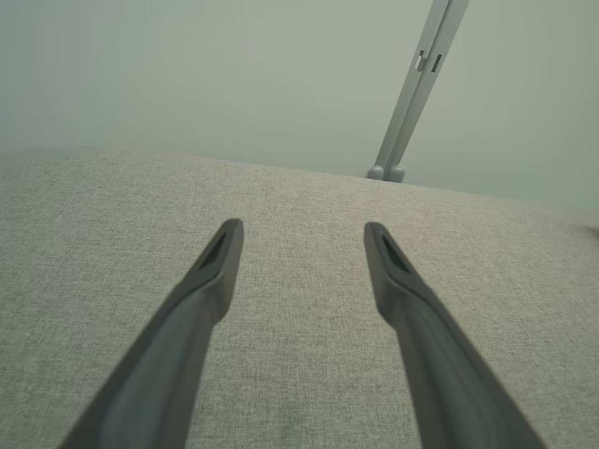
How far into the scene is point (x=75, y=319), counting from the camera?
17.6 cm.
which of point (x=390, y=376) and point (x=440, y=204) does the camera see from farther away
Point (x=440, y=204).
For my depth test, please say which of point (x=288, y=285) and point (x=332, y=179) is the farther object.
Point (x=332, y=179).
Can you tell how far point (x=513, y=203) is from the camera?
42.2 cm.
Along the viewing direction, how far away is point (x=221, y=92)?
58.8 cm.
